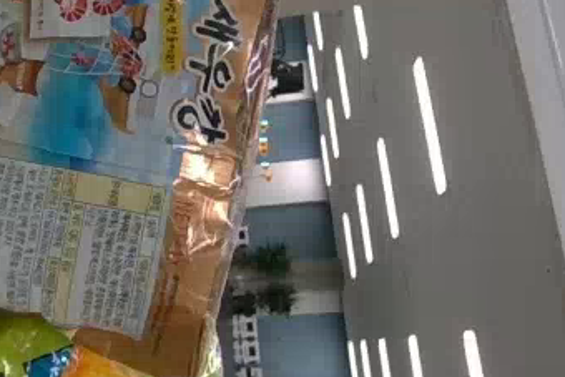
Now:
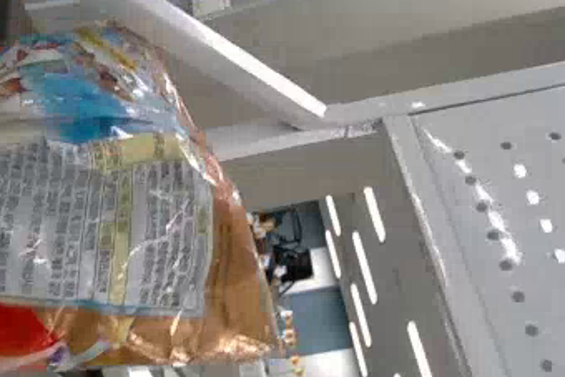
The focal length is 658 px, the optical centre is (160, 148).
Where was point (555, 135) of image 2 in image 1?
out of view
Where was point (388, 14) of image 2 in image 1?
out of view
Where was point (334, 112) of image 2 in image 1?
out of view
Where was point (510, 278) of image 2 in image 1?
out of view
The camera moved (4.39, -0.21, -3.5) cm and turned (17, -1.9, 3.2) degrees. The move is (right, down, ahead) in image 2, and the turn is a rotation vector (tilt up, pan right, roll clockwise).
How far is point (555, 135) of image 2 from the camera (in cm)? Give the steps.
In image 1: out of view, so can't triangulate
Depth ≈ 34.5 cm
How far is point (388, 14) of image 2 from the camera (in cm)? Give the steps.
In image 1: out of view, so can't triangulate
Depth ≈ 191.1 cm
